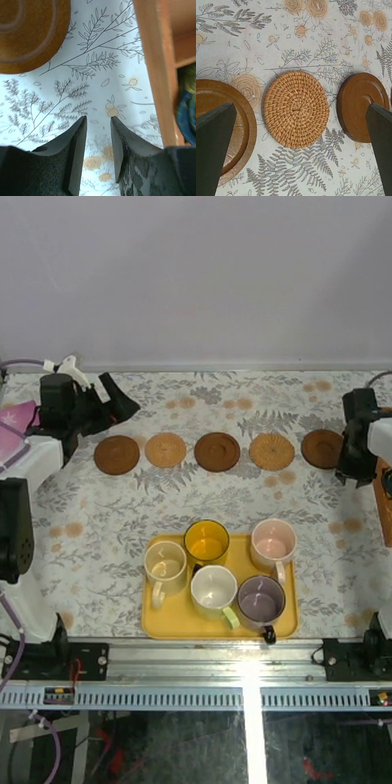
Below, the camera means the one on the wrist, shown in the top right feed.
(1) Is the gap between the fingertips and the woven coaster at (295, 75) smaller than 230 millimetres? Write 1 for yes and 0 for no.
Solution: 1
